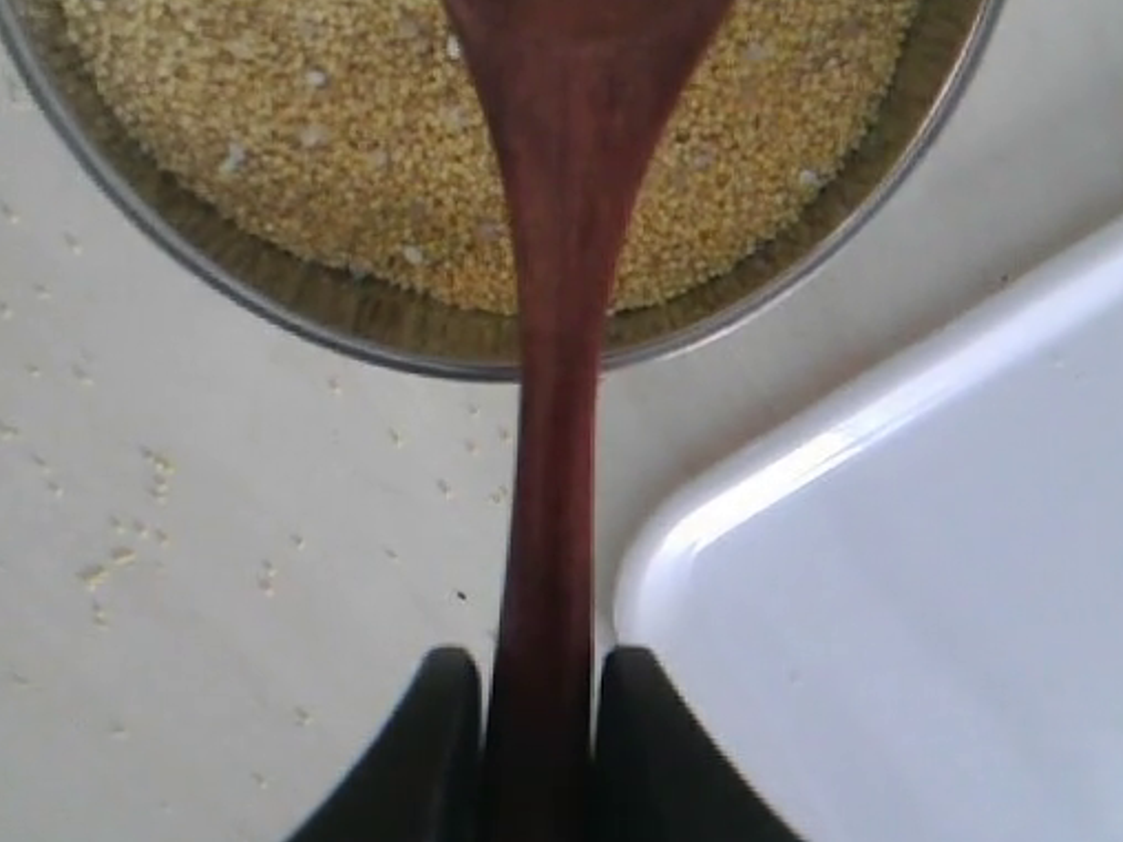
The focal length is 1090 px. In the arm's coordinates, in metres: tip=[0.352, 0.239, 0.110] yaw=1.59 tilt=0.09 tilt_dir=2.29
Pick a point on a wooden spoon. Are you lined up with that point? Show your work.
Wooden spoon: at (584, 51)
Spot straight below the gripper: (537, 726)
Gap right in the picture: about 0.003 m
Gap up in the picture: about 0.071 m
Picture right, in the arm's axes = (cos(yaw), sin(yaw)) = (cos(1.59), sin(1.59)) = (-0.019, 1.000)
Picture up, in the arm's axes = (-sin(yaw), cos(yaw)) = (-1.000, -0.019)
Move = gap right * picture right + gap up * picture up = 0.003 * (-0.019, 1.000) + 0.071 * (-1.000, -0.019) = (-0.071, 0.002) m
New position = tip + move = (0.352, 0.239) + (-0.071, 0.002) = (0.281, 0.241) m
Distance to move = sqrt((-0.071)^2 + 0.002^2) = 0.071 m
Lined up (within 0.02 m)? 0.071 >= 0.02, so no
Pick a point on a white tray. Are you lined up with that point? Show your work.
White tray: at (953, 611)
Spot straight below the gripper: (537, 726)
Gap right in the picture: about 0.106 m
Gap up in the picture: about -0.044 m (measured parallel to the ground, though from here the point appears above the landing spot)
Picture right, in the arm's axes = (cos(yaw), sin(yaw)) = (cos(1.59), sin(1.59)) = (-0.019, 1.000)
Picture up, in the arm's axes = (-sin(yaw), cos(yaw)) = (-1.000, -0.019)
Move = gap right * picture right + gap up * picture up = 0.106 * (-0.019, 1.000) + (-0.044) * (-1.000, -0.019) = (0.042, 0.107) m
New position = tip + move = (0.352, 0.239) + (0.042, 0.107) = (0.394, 0.346) m
Distance to move = sqrt(0.042^2 + 0.107^2) = 0.115 m
Lined up (within 0.02 m)? 0.115 >= 0.02, so no
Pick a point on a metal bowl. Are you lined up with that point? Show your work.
Metal bowl: at (368, 319)
Spot straight below the gripper: (537, 726)
Gap right in the picture: about -0.022 m
Gap up in the picture: about 0.034 m
Picture right, in the arm's axes = (cos(yaw), sin(yaw)) = (cos(1.59), sin(1.59)) = (-0.019, 1.000)
Picture up, in the arm's axes = (-sin(yaw), cos(yaw)) = (-1.000, -0.019)
Move = gap right * picture right + gap up * picture up = -0.022 * (-0.019, 1.000) + 0.034 * (-1.000, -0.019) = (-0.034, -0.023) m
New position = tip + move = (0.352, 0.239) + (-0.034, -0.023) = (0.318, 0.216) m
Distance to move = sqrt((-0.034)^2 + (-0.023)^2) = 0.041 m
Lined up (within 0.02 m)? 0.041 >= 0.02, so no
